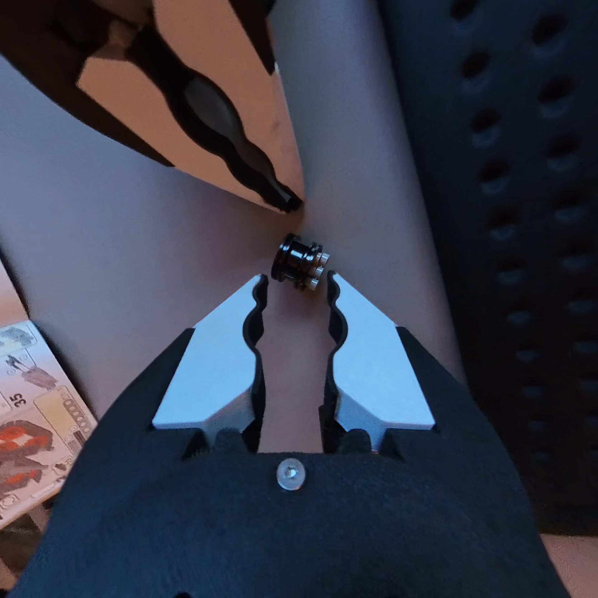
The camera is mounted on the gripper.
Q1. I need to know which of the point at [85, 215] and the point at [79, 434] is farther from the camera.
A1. point at [79, 434]

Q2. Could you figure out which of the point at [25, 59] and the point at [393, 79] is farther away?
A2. point at [393, 79]

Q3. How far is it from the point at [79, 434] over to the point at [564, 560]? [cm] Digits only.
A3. 44.2

